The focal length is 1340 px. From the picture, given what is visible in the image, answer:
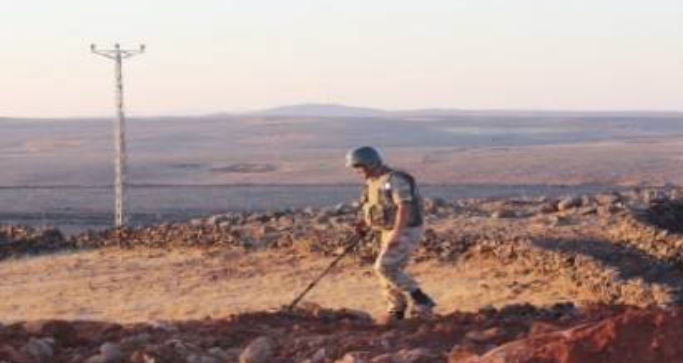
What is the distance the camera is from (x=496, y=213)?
20.9m

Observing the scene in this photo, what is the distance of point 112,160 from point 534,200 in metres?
50.9

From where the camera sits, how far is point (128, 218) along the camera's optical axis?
36113mm

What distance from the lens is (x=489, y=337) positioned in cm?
825

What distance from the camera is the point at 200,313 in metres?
14.8

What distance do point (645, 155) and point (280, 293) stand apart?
5411cm

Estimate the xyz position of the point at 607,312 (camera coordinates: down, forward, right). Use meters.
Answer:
(0.88, 9.06, 1.78)

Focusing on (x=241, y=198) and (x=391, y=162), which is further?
(x=391, y=162)

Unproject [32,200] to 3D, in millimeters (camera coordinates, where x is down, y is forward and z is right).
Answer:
(655, 45909, -10611)

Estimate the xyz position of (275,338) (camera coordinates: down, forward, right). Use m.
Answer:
(1.06, 9.03, -0.45)

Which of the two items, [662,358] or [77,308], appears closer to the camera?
[662,358]

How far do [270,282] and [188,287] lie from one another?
1.04m

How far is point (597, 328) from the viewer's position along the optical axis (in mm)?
6861

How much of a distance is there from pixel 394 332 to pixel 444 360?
4.40 feet

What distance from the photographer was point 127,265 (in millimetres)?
19138

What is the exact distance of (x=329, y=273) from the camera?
17286 mm

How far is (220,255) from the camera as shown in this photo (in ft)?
63.0

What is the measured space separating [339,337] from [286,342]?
35 centimetres

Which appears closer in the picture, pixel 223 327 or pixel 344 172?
pixel 223 327

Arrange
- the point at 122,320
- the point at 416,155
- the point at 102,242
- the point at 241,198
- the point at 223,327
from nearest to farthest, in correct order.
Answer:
1. the point at 223,327
2. the point at 122,320
3. the point at 102,242
4. the point at 241,198
5. the point at 416,155

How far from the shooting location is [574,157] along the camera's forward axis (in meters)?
67.0

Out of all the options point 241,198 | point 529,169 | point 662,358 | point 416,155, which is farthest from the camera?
point 416,155

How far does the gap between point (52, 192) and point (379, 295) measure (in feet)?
118
